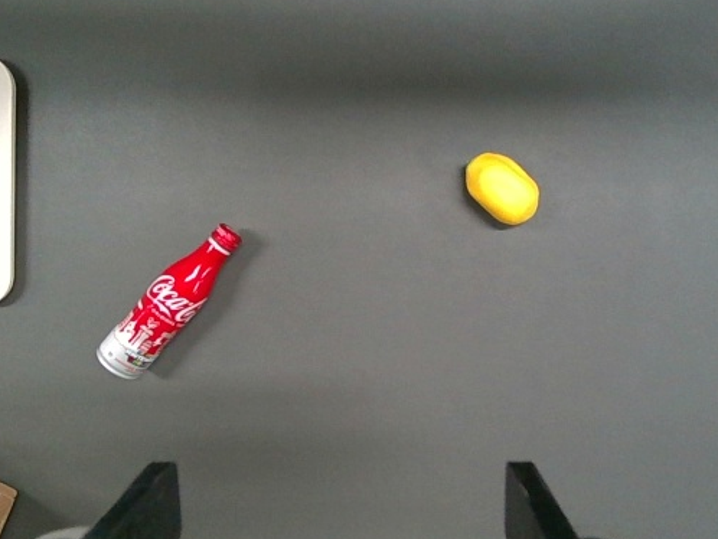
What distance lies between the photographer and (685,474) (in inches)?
23.41

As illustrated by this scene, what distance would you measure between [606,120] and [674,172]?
3.56 inches

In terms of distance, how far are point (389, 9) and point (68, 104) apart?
35.6cm

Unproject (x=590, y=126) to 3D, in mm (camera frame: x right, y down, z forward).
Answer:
(242, -150, 576)

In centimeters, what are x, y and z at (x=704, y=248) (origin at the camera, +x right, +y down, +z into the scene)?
(36.7, -2.2, 57.8)

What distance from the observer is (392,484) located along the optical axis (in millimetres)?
611

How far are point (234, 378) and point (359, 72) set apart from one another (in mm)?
354

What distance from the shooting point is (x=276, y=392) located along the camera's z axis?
61.0 centimetres

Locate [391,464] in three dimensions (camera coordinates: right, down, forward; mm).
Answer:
(36, 217, 609)

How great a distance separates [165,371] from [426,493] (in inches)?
12.58

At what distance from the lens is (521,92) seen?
1.893 ft

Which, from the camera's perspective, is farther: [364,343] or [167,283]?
[364,343]

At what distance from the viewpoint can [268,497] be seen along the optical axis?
0.619 m

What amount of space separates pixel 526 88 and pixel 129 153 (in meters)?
0.426

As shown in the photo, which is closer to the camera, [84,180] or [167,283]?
[167,283]

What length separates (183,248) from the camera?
0.605 metres

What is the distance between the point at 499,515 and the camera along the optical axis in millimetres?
607

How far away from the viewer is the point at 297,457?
614 millimetres

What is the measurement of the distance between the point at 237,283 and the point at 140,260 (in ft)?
0.357

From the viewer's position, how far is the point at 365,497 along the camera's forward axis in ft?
2.012
